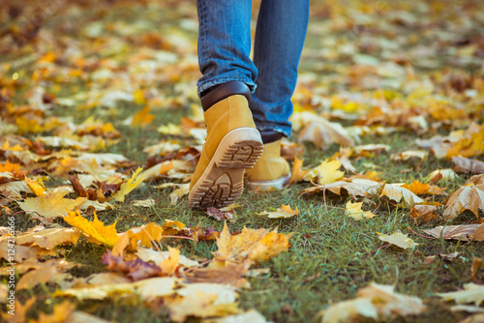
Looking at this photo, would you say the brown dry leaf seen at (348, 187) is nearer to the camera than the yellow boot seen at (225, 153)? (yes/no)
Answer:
No.
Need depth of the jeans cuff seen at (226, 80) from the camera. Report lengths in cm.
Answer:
That's 113.9 cm.
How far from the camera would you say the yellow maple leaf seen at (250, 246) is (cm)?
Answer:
Close to 106.8 cm.
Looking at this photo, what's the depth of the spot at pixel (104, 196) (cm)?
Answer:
128.1 cm.
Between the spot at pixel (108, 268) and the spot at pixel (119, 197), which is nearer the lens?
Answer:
Should be the spot at pixel (108, 268).
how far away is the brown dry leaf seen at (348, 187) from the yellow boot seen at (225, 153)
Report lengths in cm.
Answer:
Somewhere around 33.7 cm.
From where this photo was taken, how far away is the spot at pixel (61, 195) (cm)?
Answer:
Estimated at 118.7 cm.
